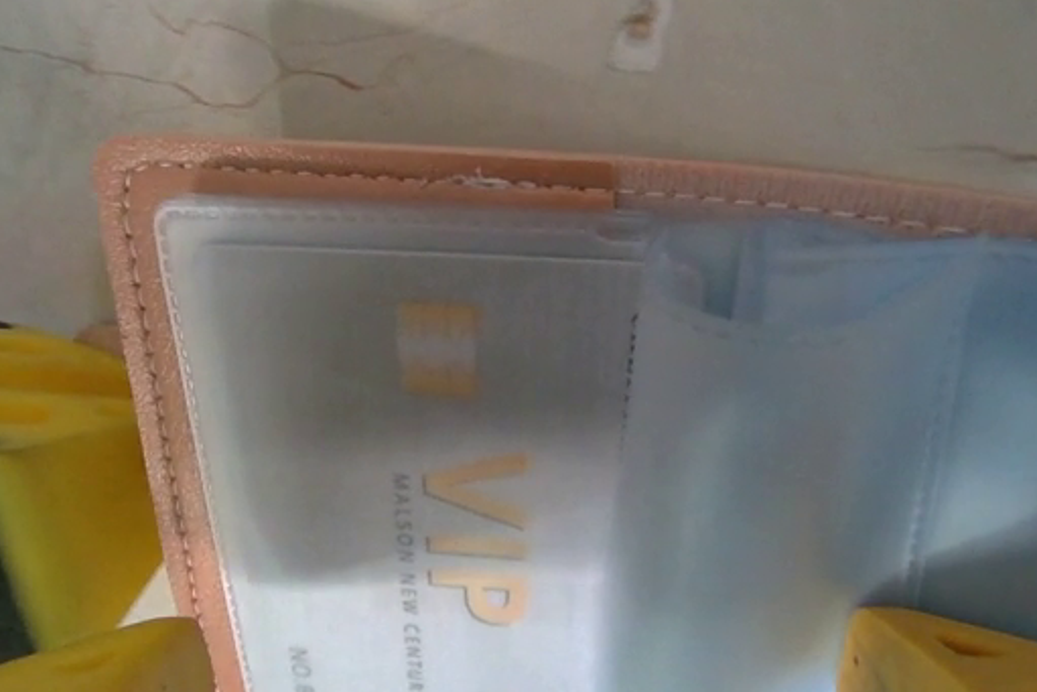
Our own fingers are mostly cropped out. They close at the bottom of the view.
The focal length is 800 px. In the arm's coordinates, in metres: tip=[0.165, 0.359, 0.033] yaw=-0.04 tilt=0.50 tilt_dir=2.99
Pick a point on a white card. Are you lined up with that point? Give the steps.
White card: at (461, 540)
Going straight down, the gripper lands at: (539, 636)
Offset right in the picture ~ -0.008 m
Offset up in the picture ~ 0.014 m
Picture right, in the arm's axes = (cos(yaw), sin(yaw)) = (cos(-0.04), sin(-0.04)) = (0.999, -0.040)
Picture up, in the arm's axes = (-sin(yaw), cos(yaw)) = (0.040, 0.999)
Move = offset right * picture right + offset up * picture up = -0.008 * (0.999, -0.040) + 0.014 * (0.040, 0.999) = (-0.007, 0.014) m
Target = tip + move = (0.165, 0.359) + (-0.007, 0.014) = (0.158, 0.373) m
Length of the move = sqrt((-0.007)**2 + 0.014**2) = 0.016 m
Lined up (within 0.02 m)? 0.016 < 0.02, so yes
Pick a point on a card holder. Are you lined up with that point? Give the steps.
Card holder: at (380, 173)
Going straight down, the gripper lands at: (539, 636)
Offset right in the picture ~ -0.015 m
Offset up in the picture ~ 0.054 m
Picture right, in the arm's axes = (cos(yaw), sin(yaw)) = (cos(-0.04), sin(-0.04)) = (0.999, -0.040)
Picture up, in the arm's axes = (-sin(yaw), cos(yaw)) = (0.040, 0.999)
Move = offset right * picture right + offset up * picture up = -0.015 * (0.999, -0.040) + 0.054 * (0.040, 0.999) = (-0.013, 0.055) m
Target = tip + move = (0.165, 0.359) + (-0.013, 0.055) = (0.152, 0.414) m
Length of the move = sqrt((-0.013)**2 + 0.055**2) = 0.057 m
Lined up (within 0.02 m)? 0.057 >= 0.02, so no
